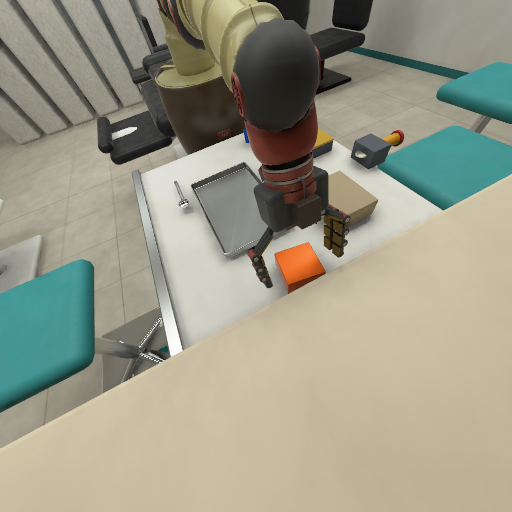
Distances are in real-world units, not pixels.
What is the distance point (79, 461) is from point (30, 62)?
483.4 cm

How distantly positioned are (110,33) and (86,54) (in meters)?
0.543

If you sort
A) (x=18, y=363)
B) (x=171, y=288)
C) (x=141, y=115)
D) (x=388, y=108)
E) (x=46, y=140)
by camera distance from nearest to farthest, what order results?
(x=171, y=288) → (x=18, y=363) → (x=141, y=115) → (x=388, y=108) → (x=46, y=140)

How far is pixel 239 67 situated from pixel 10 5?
473.0 centimetres

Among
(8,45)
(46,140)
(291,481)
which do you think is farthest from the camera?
(46,140)

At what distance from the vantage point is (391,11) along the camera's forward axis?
8.971 feet

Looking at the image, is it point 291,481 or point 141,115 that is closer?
point 291,481

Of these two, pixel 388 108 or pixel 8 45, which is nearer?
pixel 388 108

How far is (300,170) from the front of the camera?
8.94 inches

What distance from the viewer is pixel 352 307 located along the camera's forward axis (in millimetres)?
328

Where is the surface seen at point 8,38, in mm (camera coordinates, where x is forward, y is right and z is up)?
(2570, -3185, 2799)

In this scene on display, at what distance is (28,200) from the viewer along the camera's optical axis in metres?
2.392

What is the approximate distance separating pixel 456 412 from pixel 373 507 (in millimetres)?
147

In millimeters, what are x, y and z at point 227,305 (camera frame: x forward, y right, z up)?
(435, -62, -108)

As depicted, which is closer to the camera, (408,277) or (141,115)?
(408,277)

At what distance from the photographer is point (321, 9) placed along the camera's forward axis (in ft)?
11.827

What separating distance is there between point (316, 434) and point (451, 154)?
3.567ft

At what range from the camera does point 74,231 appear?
1.965 meters

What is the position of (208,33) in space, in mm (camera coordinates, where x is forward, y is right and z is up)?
(243, -58, 271)

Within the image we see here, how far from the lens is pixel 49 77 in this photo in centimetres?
293.4

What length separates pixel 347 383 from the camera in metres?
0.276

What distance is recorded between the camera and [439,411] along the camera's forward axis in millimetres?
248

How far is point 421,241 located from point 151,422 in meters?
0.536
